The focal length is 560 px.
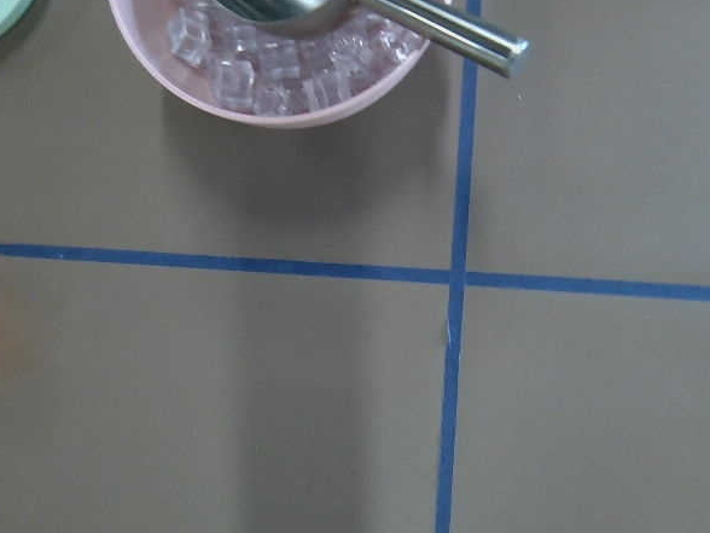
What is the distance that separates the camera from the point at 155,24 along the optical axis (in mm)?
344

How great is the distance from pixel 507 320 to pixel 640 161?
139 mm

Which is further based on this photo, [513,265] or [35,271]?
[35,271]

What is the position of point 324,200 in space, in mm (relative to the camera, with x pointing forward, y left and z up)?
(393, 22, 47)

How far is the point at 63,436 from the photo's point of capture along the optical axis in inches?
16.11

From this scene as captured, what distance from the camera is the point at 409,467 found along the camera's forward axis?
1.262 feet

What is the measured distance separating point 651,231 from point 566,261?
0.192 ft

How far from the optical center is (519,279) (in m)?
0.380

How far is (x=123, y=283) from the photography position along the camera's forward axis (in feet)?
1.335

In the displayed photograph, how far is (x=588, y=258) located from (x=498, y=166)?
0.087 metres

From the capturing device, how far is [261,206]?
1.305ft

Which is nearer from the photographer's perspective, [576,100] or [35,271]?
[576,100]

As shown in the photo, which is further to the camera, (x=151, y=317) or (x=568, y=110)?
(x=151, y=317)

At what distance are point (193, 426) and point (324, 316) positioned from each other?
0.123 meters

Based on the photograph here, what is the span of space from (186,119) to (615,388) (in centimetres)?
35.2

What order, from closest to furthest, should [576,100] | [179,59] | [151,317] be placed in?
1. [179,59]
2. [576,100]
3. [151,317]

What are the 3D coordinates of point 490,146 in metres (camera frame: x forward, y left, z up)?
(0.383, -0.093, 0.082)

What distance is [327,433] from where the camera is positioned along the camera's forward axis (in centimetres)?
39.1

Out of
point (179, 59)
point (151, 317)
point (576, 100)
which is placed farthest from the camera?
point (151, 317)

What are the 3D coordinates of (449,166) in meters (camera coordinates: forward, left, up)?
(0.385, -0.065, 0.069)

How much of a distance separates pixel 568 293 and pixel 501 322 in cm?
4.8

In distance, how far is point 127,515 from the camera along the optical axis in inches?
15.88

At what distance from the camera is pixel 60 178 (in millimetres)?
413
